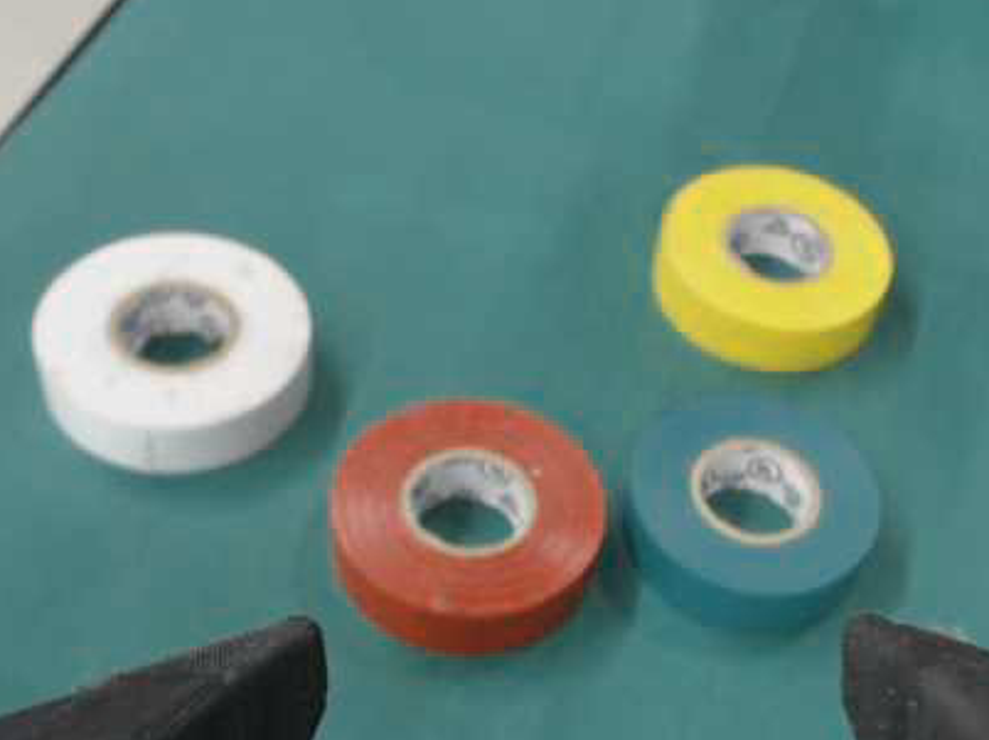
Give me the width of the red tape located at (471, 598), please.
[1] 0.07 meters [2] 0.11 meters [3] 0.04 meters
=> [1] 0.07 meters
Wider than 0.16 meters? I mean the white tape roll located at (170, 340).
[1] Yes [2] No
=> [2] No
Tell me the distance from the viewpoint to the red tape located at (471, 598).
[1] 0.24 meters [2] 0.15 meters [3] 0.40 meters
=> [3] 0.40 meters
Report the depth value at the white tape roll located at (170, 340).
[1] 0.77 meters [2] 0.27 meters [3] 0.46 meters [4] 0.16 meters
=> [3] 0.46 meters
